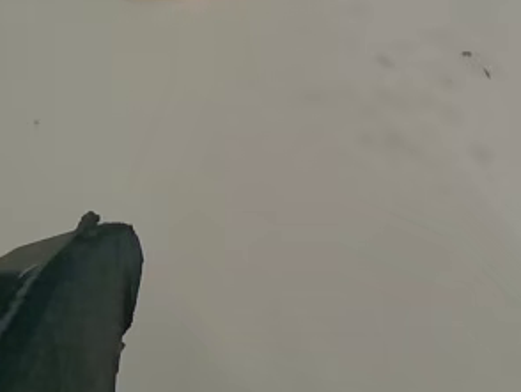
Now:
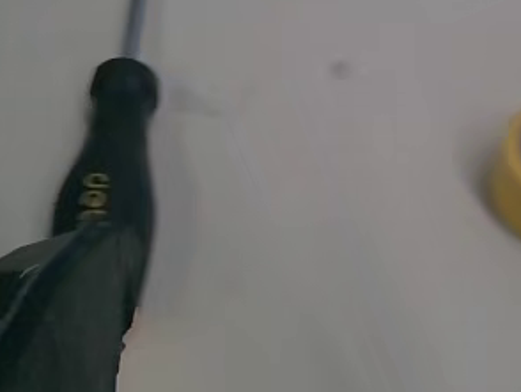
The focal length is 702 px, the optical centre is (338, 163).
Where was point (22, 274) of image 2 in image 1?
on the gripper
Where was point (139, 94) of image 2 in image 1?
out of view
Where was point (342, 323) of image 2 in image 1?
out of view
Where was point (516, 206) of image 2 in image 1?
out of view
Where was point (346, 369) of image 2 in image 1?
out of view
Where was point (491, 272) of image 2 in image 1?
out of view
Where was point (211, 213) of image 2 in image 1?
out of view
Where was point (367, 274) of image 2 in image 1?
out of view
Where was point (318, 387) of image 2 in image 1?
out of view
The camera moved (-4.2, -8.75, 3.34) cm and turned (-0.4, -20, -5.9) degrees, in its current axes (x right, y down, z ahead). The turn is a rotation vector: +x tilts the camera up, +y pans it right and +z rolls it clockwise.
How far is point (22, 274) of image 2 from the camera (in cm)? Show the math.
Same point in image 1: it moves with the camera, so can't triangulate
Depth by eye ≈ 7.1 cm
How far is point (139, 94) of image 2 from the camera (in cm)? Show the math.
Same point in image 1: out of view, so can't triangulate
Depth by eye ≈ 20.1 cm
